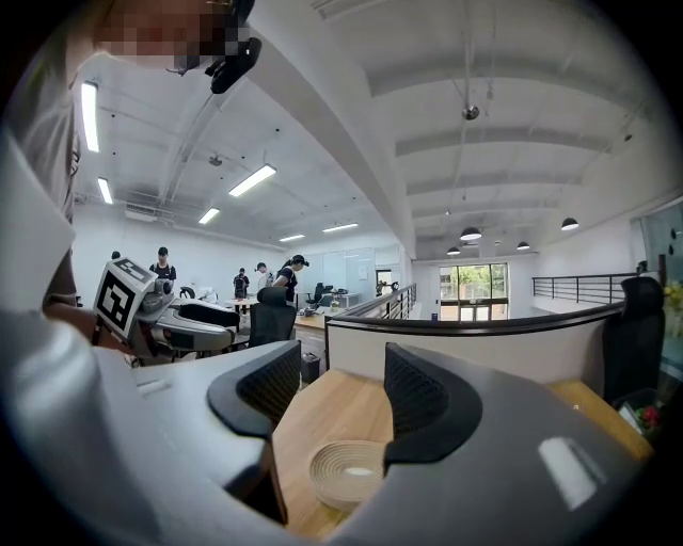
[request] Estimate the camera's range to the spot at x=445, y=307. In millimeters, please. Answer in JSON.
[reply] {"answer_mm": 6580}
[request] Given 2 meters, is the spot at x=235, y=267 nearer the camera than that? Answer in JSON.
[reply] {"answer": false}
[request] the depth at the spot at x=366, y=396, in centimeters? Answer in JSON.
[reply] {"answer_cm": 53.8}
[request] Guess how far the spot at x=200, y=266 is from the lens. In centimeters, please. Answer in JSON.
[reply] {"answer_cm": 436.9}
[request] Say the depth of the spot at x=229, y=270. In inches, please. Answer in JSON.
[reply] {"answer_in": 205.3}
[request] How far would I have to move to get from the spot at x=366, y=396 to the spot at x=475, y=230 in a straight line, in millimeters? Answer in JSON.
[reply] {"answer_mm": 4092}
